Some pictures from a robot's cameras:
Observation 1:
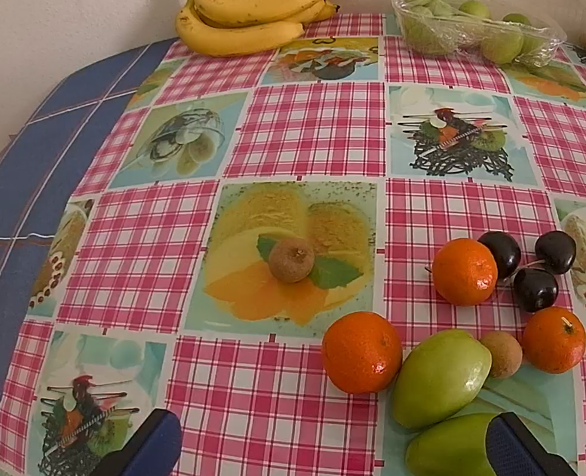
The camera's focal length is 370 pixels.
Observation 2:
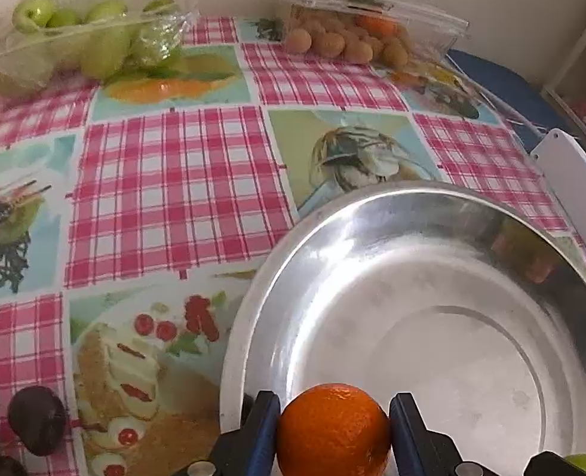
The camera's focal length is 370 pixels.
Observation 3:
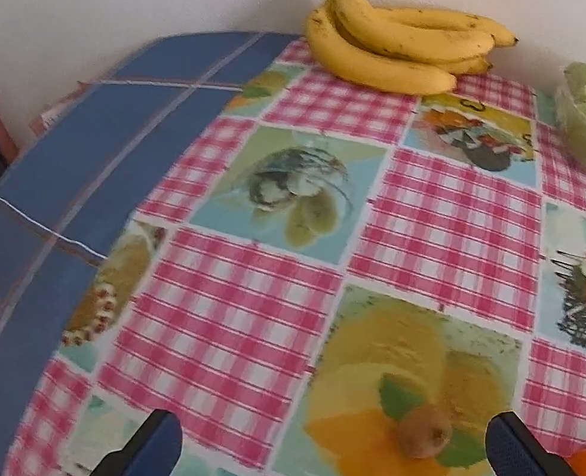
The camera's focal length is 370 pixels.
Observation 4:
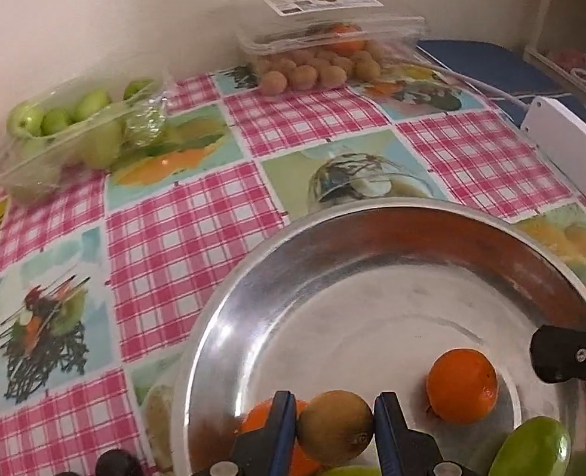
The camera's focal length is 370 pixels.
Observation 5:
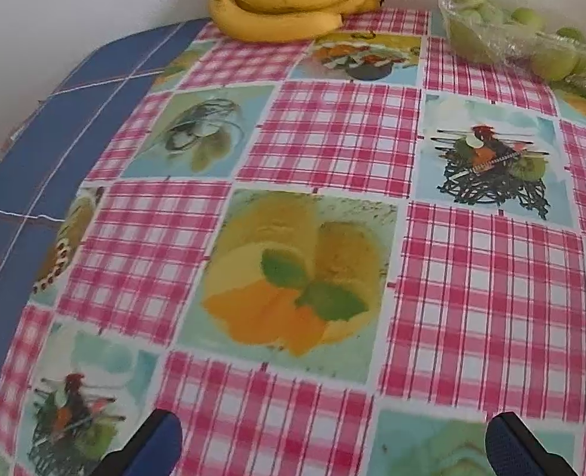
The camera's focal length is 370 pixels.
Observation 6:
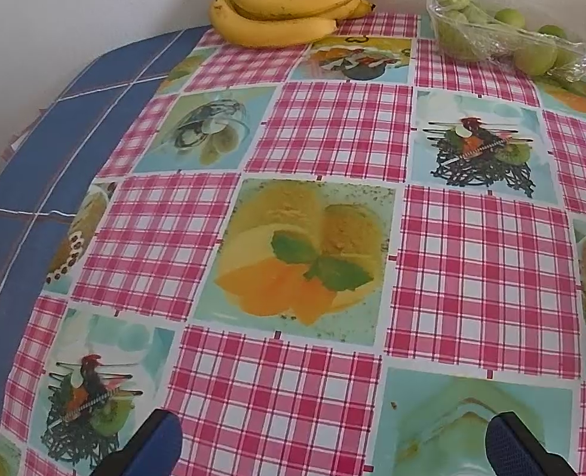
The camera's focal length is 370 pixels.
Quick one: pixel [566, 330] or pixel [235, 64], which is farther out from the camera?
pixel [235, 64]

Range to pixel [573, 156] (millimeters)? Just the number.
245

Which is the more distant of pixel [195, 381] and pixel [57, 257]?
pixel [57, 257]

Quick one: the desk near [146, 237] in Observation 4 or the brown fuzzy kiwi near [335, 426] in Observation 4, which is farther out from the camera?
desk

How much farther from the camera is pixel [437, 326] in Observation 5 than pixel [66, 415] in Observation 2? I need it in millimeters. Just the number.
67

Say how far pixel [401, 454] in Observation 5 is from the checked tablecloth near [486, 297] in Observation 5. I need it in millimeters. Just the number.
101

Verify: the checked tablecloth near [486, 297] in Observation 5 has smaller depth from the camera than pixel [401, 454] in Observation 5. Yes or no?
No

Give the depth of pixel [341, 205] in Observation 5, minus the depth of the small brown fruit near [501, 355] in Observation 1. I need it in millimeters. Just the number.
90

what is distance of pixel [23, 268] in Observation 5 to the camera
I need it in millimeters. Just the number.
287

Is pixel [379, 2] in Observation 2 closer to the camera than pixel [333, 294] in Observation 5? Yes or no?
No

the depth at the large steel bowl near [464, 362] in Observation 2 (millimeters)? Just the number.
162

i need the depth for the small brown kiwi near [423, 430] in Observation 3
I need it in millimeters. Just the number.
140

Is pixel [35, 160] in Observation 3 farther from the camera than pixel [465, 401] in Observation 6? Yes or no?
Yes

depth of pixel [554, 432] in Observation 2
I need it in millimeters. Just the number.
144

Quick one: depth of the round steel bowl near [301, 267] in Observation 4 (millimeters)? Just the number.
203

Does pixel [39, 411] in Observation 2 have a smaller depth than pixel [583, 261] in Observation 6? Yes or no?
Yes

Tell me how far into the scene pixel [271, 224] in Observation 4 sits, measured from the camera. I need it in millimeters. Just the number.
247

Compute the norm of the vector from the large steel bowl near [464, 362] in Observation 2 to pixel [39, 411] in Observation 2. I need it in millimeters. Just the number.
193

